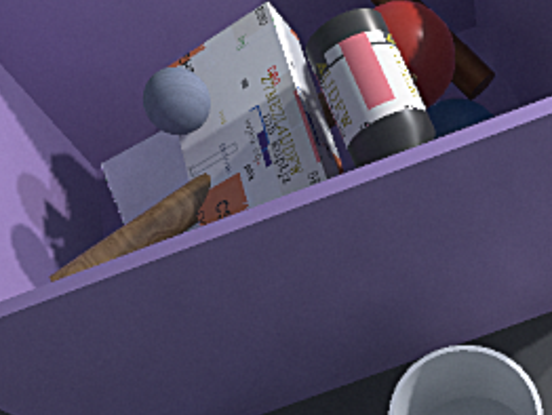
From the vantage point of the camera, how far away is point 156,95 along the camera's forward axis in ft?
1.50

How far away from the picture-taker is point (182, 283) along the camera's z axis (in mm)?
353

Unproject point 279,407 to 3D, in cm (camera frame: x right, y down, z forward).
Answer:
(0.2, 14.9, 50.5)

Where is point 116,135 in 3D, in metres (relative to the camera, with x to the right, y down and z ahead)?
(-0.142, -0.062, 0.669)

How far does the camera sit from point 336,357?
1.507 feet

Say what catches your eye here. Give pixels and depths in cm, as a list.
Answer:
- bottle [367, 87]: 38.9 cm

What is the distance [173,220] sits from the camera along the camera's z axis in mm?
454

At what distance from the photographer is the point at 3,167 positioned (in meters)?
0.52

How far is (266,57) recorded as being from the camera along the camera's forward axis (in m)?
0.48

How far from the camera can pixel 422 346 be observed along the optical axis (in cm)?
47.8

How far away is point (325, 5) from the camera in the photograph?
1.980 feet
